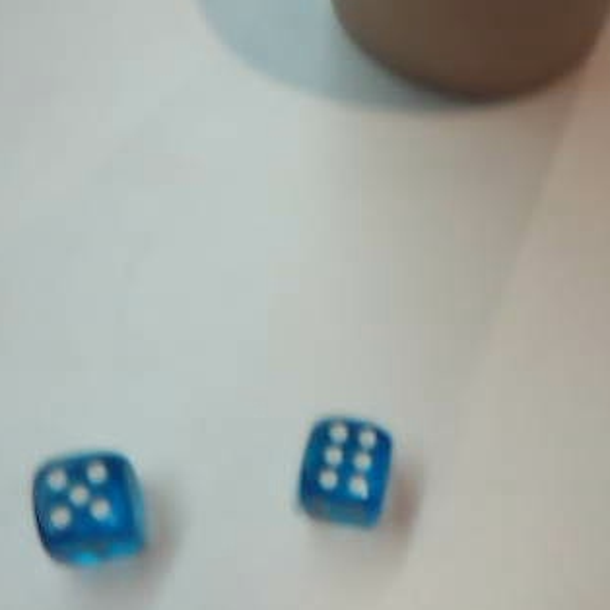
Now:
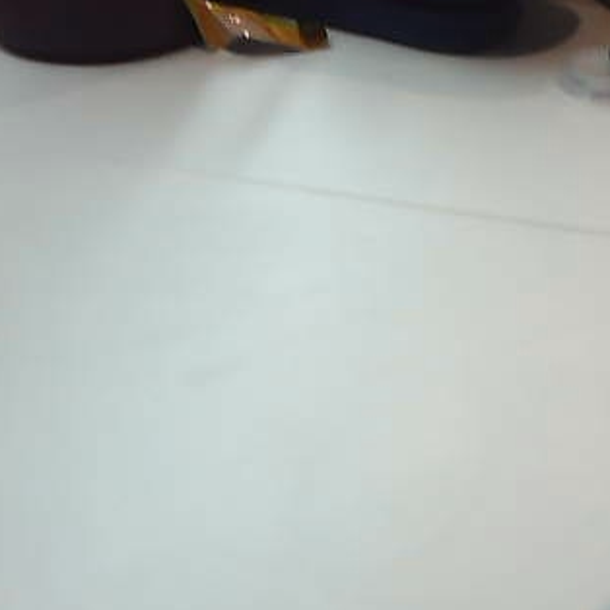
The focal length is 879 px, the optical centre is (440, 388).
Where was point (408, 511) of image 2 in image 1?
out of view
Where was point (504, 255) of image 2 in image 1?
out of view
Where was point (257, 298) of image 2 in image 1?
out of view
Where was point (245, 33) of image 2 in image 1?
out of view
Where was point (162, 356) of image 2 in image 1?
out of view
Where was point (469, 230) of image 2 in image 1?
out of view
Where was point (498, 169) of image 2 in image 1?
out of view
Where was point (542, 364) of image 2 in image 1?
out of view
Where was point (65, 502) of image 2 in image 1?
out of view
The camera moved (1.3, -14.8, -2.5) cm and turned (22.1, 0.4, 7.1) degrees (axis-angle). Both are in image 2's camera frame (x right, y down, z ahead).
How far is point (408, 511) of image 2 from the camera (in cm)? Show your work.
In image 1: out of view, so can't triangulate
Depth by eye ≈ 31.5 cm
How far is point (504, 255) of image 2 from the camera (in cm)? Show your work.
In image 1: out of view, so can't triangulate
Depth by eye ≈ 43.0 cm
